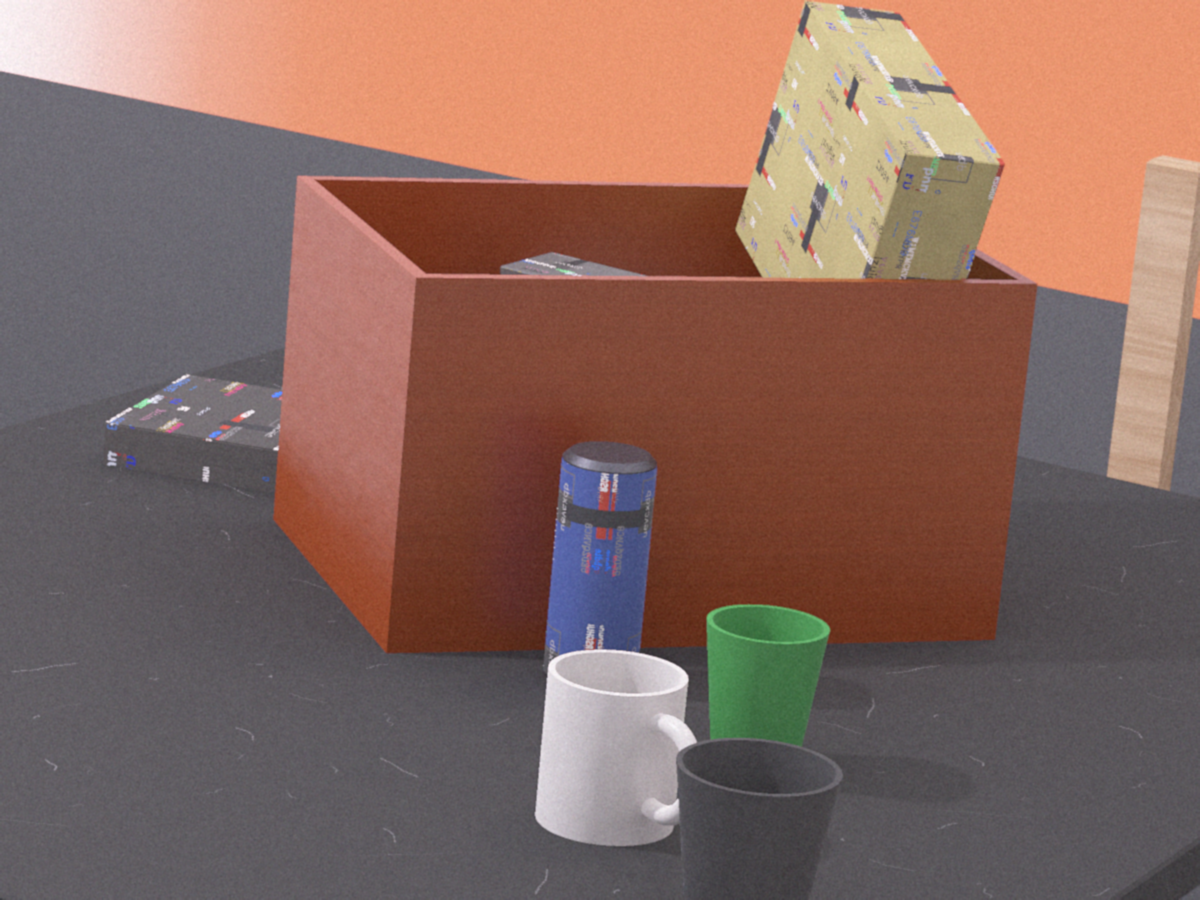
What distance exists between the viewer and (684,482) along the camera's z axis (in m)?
2.333

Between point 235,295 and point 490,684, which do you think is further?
point 235,295

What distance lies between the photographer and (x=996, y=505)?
240.3cm

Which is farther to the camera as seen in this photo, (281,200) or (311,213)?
(281,200)

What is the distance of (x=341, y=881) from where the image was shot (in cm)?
196.1

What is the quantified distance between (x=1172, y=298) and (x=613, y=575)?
164.2cm

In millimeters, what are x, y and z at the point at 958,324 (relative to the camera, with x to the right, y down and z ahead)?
(209, -73, 2362)

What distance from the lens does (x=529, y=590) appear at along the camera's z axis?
7.613 ft

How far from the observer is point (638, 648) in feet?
7.467

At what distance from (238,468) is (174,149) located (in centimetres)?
516.1

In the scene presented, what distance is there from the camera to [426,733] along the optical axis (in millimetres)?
2178

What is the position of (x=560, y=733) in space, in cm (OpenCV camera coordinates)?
(-2.0, 14.3, 203.7)

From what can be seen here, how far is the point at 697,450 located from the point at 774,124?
26.5 centimetres

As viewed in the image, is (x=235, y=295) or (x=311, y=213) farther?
(x=235, y=295)

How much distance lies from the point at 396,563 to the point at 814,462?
25.6 centimetres

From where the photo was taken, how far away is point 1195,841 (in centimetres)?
212.3

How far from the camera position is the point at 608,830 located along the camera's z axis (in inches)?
80.22
